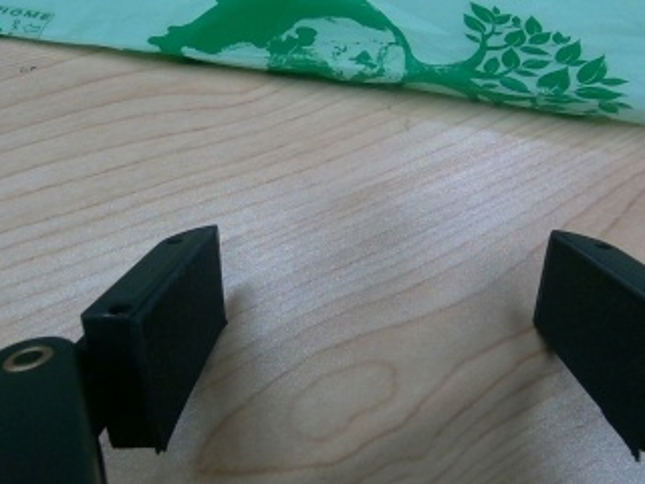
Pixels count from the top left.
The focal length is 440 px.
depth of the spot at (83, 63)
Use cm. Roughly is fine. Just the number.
14
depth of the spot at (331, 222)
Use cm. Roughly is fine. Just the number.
11
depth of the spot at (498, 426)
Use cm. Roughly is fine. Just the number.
9
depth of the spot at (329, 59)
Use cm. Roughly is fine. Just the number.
14
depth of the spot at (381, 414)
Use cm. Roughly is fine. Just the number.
9
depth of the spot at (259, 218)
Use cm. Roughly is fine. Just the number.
11
